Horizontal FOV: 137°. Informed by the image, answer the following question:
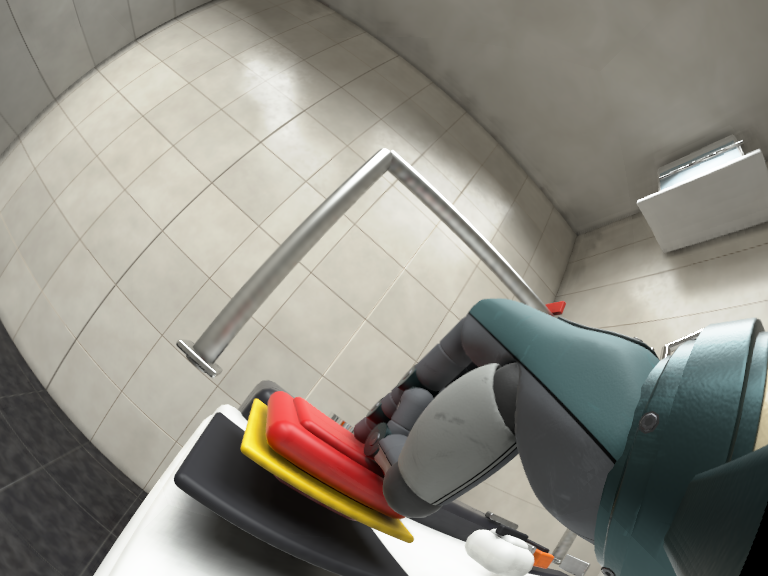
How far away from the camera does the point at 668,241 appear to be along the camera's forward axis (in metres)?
1.128

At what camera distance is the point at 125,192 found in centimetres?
103.6

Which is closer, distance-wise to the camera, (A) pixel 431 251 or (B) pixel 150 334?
(B) pixel 150 334

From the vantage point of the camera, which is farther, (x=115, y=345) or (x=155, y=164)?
(x=155, y=164)

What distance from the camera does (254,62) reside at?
1364 millimetres

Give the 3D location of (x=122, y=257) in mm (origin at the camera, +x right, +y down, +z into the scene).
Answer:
(-1071, -125, 1002)

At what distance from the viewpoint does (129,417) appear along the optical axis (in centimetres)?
90.6

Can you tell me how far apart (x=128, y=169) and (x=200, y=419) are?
113.2 cm

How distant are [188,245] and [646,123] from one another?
2.302 metres

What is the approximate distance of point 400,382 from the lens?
148 millimetres

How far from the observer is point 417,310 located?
1.449m

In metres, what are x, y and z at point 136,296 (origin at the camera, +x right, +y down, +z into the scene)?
(-0.982, 0.034, 1.007)

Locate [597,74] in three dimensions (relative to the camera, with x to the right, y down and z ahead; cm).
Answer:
(110.5, -110.5, 113.5)

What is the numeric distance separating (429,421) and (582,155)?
82.15 inches

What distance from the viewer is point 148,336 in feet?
3.290

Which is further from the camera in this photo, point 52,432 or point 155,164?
point 155,164

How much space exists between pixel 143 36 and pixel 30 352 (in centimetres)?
185.3

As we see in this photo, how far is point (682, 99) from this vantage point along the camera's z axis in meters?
0.889

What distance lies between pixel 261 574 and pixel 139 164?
1.594 metres

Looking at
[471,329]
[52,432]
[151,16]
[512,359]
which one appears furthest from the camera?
[151,16]

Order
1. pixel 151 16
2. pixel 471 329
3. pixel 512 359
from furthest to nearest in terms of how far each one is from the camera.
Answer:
pixel 151 16, pixel 471 329, pixel 512 359

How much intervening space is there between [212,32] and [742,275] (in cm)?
295.3

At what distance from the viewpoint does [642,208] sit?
1.128m
